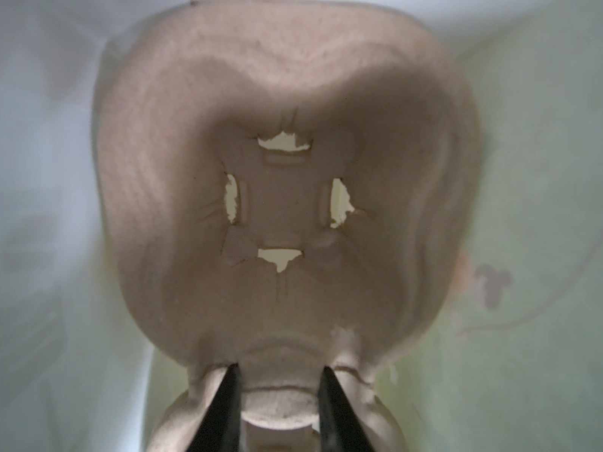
- pixel [106, 128] camera depth: 63 mm
- the brown pulp carrier at [279, 98] z distance from camera: 75 mm
- pixel [347, 75] depth (from camera): 72 mm
